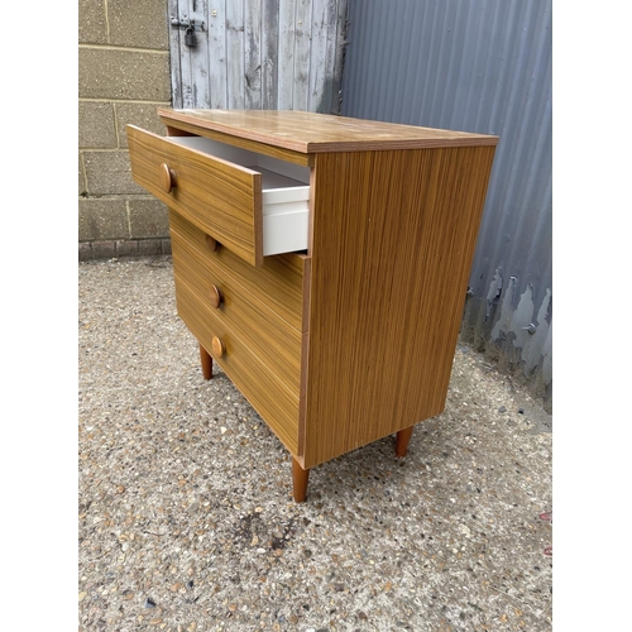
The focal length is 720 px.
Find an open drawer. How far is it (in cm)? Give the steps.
Pixel: (226, 191)
Edge pixels: (129, 145), (307, 229)
Span in pixels = sqrt((307 - 129)^2 + (229 - 145)^2) = 197 px
Real span ≈ 39.2 cm
Distance = focal length * real span / span in pixels = 720 * 39.2 / 197 = 143.3 cm
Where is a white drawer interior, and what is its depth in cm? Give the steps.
Pixel: (273, 192)
Edge pixels: (202, 137), (306, 248)
Span in pixels = sqrt((306 - 202)^2 + (248 - 137)^2) = 152 px
Real span ≈ 28.9 cm
Distance = focal length * real span / span in pixels = 720 * 28.9 / 152 = 136.9 cm
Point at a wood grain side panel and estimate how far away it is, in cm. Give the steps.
Pixel: (387, 288)
Edge pixels: (346, 450), (420, 149)
Span in pixels = sqrt((420 - 346)^2 + (450 - 149)^2) = 310 px
Real span ≈ 66.3 cm
Distance = focal length * real span / span in pixels = 720 * 66.3 / 310 = 154.0 cm
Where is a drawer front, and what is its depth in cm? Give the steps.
Pixel: (242, 367)
Edge pixels: (176, 273), (297, 453)
Span in pixels = sqrt((297 - 176)^2 + (453 - 273)^2) = 217 px
Real span ≈ 52.5 cm
Distance = focal length * real span / span in pixels = 720 * 52.5 / 217 = 174.2 cm
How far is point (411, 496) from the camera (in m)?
1.819
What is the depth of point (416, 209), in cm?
149.1
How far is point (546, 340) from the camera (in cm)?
217.2
